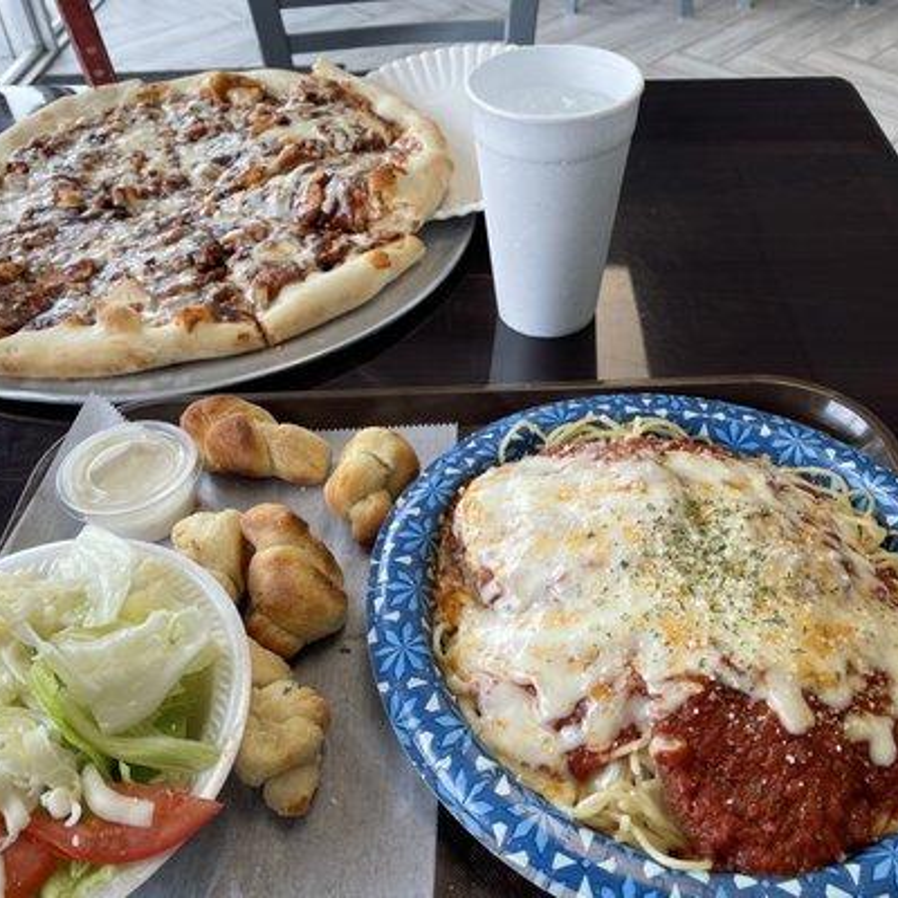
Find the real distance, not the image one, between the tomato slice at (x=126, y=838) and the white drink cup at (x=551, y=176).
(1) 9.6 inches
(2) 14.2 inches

(2) 14.2 inches

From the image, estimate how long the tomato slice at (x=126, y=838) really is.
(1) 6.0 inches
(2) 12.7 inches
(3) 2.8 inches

(3) 2.8 inches

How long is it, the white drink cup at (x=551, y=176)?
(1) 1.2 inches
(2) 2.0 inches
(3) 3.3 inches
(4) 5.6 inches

(4) 5.6 inches

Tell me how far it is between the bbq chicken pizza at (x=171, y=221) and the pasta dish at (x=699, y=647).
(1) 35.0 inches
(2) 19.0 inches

(2) 19.0 inches

